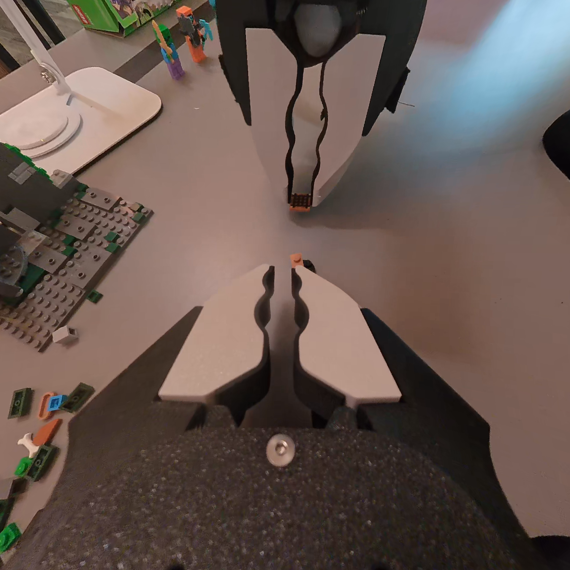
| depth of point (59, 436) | 14.1 cm |
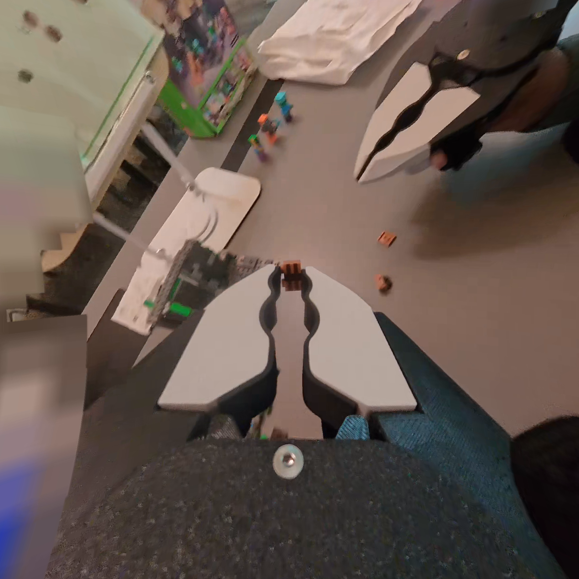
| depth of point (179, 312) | 28.8 cm |
